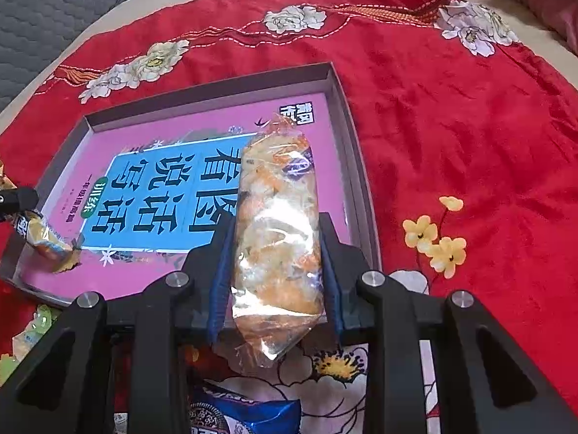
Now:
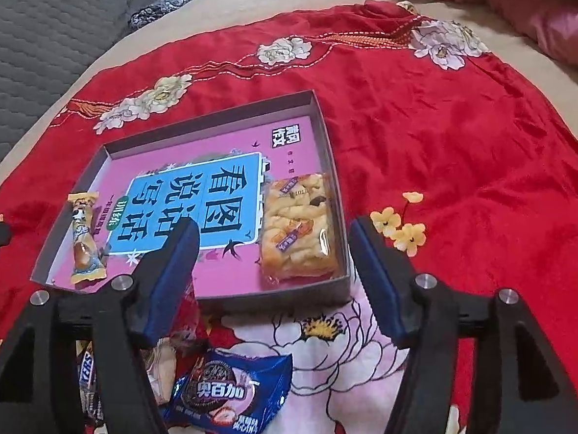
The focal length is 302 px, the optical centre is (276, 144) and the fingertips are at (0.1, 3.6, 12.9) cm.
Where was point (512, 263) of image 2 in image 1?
[553, 288]
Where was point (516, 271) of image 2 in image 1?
[557, 299]
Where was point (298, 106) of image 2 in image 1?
[312, 80]
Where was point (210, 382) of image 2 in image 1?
[196, 428]
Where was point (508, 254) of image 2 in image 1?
[549, 278]
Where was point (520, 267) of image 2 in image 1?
[561, 293]
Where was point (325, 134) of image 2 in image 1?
[347, 115]
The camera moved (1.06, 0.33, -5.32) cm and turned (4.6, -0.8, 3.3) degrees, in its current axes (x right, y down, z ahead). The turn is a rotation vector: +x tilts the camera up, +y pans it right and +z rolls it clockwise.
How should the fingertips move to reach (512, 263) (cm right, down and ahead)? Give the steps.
Match in image 1: (553, 288)
Lens distortion: too large to triangulate
Depth ≈ 14.8 cm
Right of the camera ≈ 16.3 cm
Down from the camera ≈ 8.2 cm
Offset = (right, down, depth) − fingertips = (16.3, 8.2, 14.8) − (0.1, 3.6, 12.9) = (16.2, 4.6, 1.9) cm
Between the fingers? no
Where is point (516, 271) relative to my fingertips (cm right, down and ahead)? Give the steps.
Match in image 1: (557, 299)
Lens distortion: too large to triangulate
Depth ≈ 14.1 cm
Right of the camera ≈ 16.2 cm
Down from the camera ≈ 8.6 cm
Offset = (right, down, depth) − fingertips = (16.2, 8.6, 14.1) − (0.1, 3.6, 12.9) = (16.1, 5.0, 1.2) cm
Between the fingers? no
